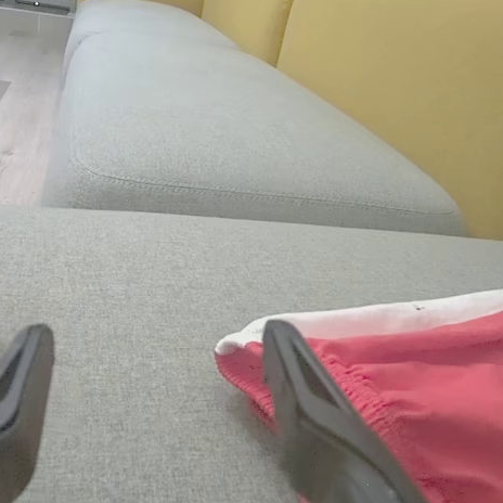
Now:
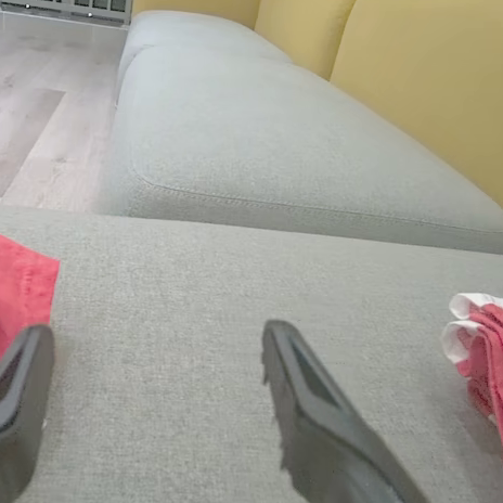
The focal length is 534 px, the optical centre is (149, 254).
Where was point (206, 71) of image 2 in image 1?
[152, 57]
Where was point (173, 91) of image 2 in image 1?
[118, 78]
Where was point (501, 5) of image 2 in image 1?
out of view
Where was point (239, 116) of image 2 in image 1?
[184, 103]
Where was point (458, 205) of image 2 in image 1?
[402, 187]
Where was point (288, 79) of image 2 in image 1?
[235, 66]
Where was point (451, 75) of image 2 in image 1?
[393, 59]
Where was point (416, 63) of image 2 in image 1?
[359, 48]
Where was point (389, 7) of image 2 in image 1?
out of view
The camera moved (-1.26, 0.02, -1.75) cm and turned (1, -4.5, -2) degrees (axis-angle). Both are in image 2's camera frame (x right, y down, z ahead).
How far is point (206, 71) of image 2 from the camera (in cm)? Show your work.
Match in image 1: (152, 57)
Lens distortion: small
Without the rotation = (152, 57) rotated by (-1, 4.5, 2) degrees = (201, 68)
Shift in x = 201 - 206 = -5 px, too small to triangulate
Depth by eye ≈ 114.6 cm
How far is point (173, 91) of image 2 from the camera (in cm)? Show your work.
Match in image 1: (118, 78)
Lens distortion: small
Without the rotation = (118, 78) rotated by (-1, 4.5, 2) degrees = (166, 88)
Shift in x = 166 - 173 = -7 px, too small to triangulate
Depth by eye ≈ 94.8 cm
